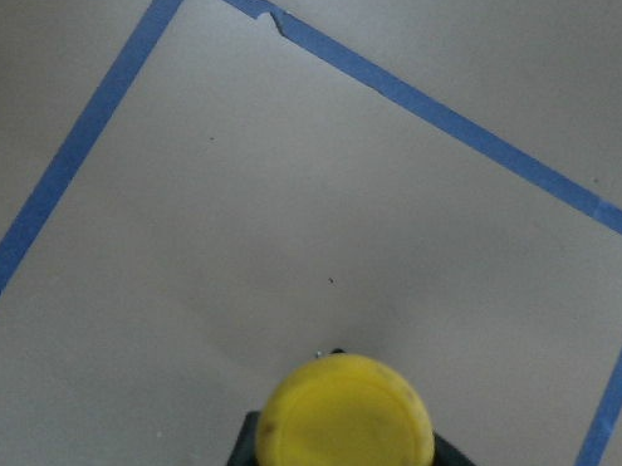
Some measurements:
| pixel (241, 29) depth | 240 millimeters |
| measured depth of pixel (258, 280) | 228 millimeters |
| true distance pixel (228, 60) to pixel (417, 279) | 118 millimeters |
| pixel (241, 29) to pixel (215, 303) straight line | 112 millimeters |
